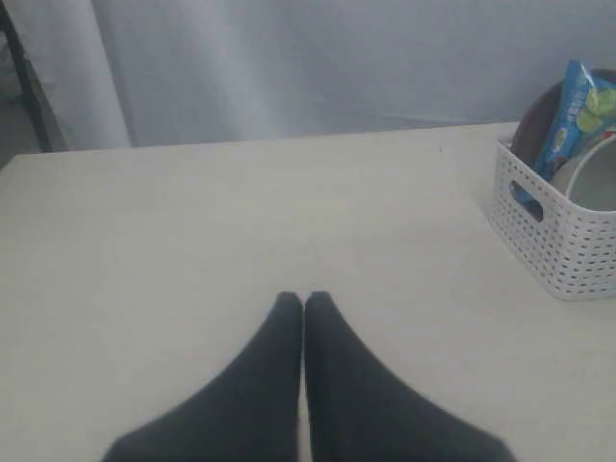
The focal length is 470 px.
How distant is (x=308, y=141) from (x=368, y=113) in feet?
1.108

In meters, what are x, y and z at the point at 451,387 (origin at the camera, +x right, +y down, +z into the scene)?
(0.100, 0.122, 0.327)

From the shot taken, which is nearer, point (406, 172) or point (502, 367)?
point (502, 367)

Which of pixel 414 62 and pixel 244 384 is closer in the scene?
pixel 244 384

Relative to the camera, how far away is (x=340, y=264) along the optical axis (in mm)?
444

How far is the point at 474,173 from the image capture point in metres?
0.584

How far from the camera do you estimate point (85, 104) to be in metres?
0.939

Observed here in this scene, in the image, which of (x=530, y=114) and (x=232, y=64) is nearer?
(x=530, y=114)

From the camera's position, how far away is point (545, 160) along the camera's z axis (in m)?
0.417

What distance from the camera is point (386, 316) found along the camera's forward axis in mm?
385

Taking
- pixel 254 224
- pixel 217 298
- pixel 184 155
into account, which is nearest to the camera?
pixel 217 298

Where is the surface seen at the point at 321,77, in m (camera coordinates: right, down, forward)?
(0.031, -0.262, 0.938)

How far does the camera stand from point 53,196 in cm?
57.3

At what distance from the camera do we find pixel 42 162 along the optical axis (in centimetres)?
66.0

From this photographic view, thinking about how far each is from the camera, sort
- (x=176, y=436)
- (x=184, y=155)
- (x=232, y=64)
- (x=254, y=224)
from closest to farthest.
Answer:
(x=176, y=436) → (x=254, y=224) → (x=184, y=155) → (x=232, y=64)

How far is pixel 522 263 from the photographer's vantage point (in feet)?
1.429

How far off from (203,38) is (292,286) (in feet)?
2.048

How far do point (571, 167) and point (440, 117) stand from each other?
0.653 meters

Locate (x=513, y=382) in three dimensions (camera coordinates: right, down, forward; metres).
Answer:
(0.142, 0.119, 0.329)

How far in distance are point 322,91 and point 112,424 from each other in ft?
2.501

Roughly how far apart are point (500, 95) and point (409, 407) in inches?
39.98

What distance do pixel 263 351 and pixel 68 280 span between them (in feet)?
1.357

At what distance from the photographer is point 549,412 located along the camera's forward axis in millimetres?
309
